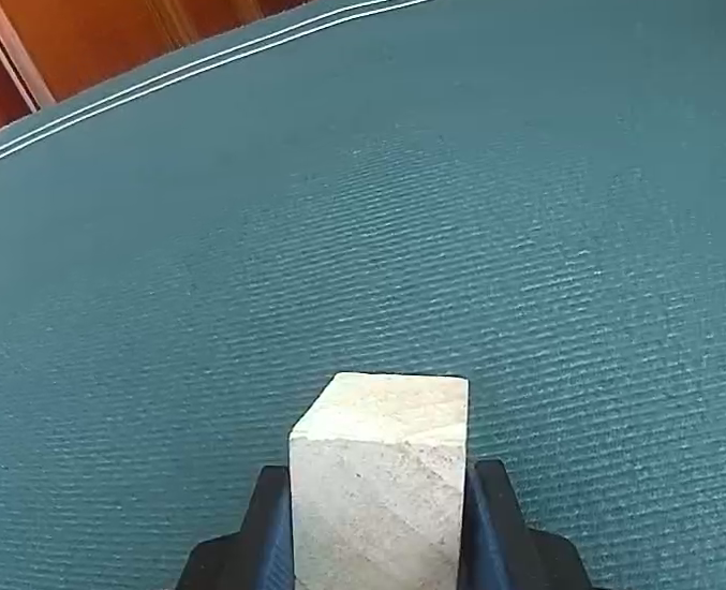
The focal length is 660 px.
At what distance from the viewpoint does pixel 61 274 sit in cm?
24.0

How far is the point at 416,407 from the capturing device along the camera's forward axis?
11.8 centimetres

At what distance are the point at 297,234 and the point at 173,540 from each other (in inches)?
4.00

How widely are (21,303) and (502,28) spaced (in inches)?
8.99

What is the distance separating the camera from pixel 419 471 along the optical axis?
0.10 metres

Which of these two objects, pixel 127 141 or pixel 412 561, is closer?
pixel 412 561

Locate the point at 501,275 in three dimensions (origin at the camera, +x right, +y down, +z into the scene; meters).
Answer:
(0.035, -0.005, 0.165)

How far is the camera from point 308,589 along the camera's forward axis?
11.0 cm

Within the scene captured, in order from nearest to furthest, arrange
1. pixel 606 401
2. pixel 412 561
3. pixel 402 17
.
pixel 412 561 → pixel 606 401 → pixel 402 17

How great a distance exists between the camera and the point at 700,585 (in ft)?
0.32

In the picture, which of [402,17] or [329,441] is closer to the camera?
[329,441]

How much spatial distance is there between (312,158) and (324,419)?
14.0cm

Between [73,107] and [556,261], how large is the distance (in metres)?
0.34

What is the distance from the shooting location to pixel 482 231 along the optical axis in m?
0.18

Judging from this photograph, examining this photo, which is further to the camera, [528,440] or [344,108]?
[344,108]

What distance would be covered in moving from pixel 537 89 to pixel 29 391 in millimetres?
203

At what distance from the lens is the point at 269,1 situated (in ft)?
1.91

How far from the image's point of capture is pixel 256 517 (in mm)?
98

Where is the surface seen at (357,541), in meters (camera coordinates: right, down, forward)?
(-0.001, 0.042, 0.107)

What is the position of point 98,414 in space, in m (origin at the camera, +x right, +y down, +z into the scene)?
(-0.077, 0.034, 0.178)

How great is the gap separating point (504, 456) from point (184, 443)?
8.0 cm

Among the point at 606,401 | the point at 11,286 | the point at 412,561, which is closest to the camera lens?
the point at 412,561

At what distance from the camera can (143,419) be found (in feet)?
0.56
